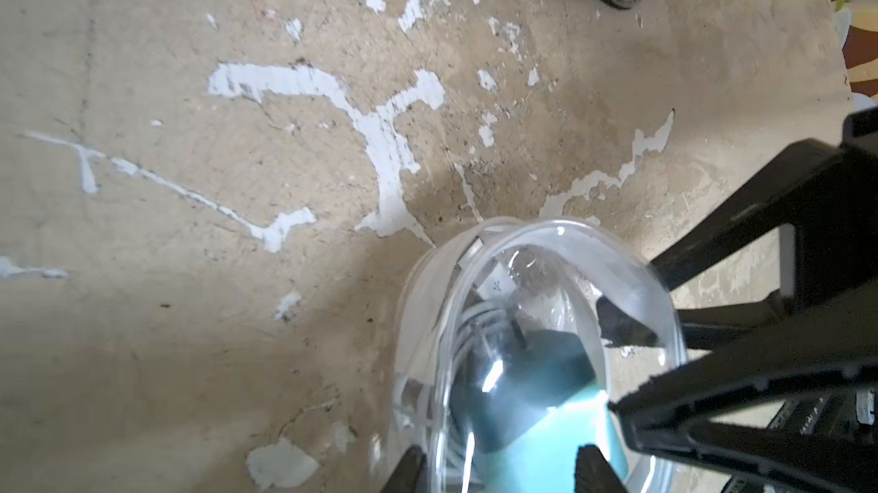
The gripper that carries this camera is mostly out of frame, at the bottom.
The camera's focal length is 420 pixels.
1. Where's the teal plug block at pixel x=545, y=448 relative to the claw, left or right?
right
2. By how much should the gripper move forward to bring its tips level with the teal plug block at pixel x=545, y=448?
1.3 cm
